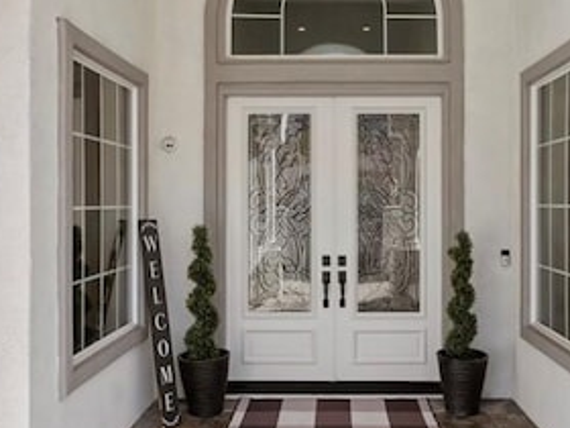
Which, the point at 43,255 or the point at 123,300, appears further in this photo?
the point at 123,300

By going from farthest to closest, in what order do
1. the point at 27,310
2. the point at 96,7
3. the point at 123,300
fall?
the point at 123,300 → the point at 96,7 → the point at 27,310

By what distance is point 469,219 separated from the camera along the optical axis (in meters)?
4.84

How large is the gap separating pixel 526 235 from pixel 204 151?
2.34 m

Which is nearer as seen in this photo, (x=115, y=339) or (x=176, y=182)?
(x=115, y=339)

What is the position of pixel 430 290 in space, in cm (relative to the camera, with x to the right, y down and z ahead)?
(109, 56, 500)

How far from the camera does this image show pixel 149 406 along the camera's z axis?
15.6ft

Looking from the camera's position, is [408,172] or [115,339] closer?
[115,339]

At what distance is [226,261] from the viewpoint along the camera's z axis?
16.7 ft

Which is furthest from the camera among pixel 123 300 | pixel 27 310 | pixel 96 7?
pixel 123 300

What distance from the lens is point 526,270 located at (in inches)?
176

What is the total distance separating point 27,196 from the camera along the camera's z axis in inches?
115

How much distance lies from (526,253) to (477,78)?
131 cm

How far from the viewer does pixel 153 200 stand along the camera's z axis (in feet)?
16.2

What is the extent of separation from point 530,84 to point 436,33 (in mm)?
892

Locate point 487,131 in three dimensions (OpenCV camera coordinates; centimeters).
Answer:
(148, -60, 479)

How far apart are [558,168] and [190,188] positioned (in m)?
2.55

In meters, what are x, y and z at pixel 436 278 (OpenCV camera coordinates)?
(1.13, 0.47, 4.97)

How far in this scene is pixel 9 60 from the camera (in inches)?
114

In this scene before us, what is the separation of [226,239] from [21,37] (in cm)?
246

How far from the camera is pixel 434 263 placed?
4963 mm

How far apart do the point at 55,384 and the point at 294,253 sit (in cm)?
222

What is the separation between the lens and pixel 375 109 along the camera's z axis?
4.97 meters
